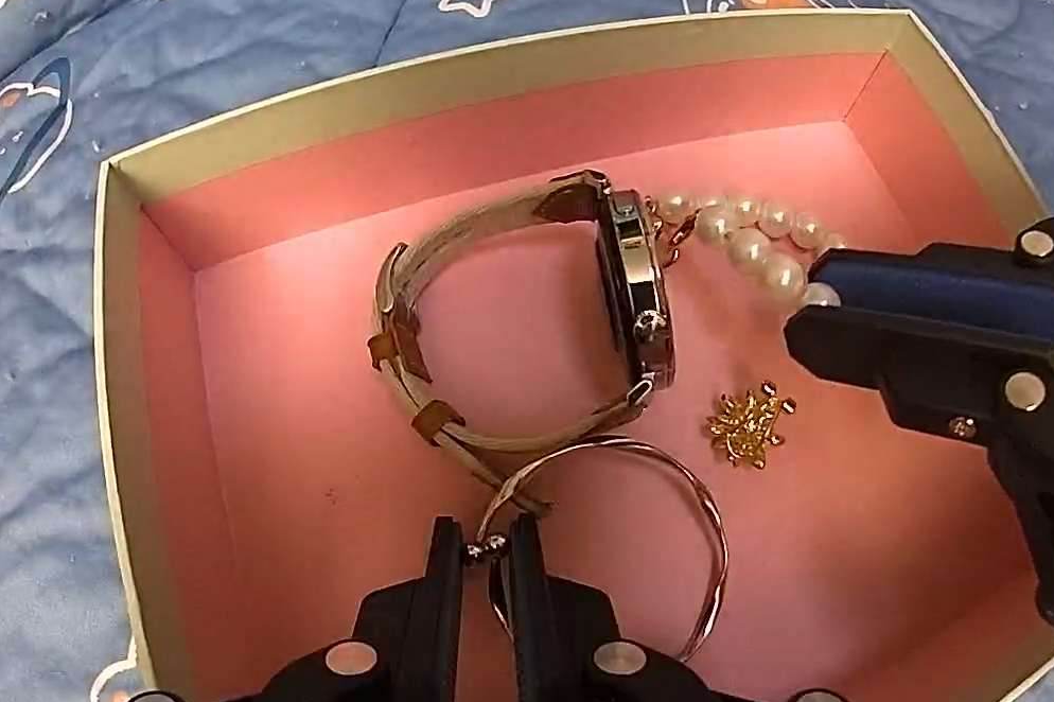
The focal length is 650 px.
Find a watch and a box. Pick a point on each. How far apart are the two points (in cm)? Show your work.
Watch: at (629, 247), depth ≈ 11.6 cm
Box: at (269, 477), depth ≈ 13.8 cm
Offset in the image plane ≈ 8.8 cm
Depth offset = 13.8 − 11.6 = 2.2 cm
Distance = √(offset in the image plane² + depth offset²) = √(8.8² + 2.2²) = 9.1 cm
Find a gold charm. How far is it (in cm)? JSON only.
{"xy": [741, 430], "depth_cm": 13.9}
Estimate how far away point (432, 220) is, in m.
0.158
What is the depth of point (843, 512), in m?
0.136
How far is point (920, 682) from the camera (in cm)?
10.5
